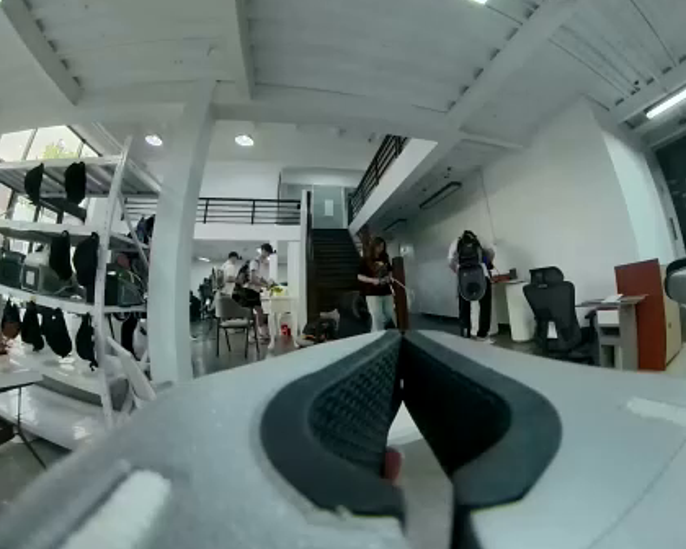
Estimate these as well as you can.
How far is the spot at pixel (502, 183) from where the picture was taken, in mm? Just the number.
2893
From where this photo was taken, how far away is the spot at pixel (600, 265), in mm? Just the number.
1740
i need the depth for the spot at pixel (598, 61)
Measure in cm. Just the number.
88.9
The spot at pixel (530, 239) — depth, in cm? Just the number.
261.3
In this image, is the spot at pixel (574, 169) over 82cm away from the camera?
yes
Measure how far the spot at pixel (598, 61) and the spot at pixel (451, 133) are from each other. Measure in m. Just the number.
1.676
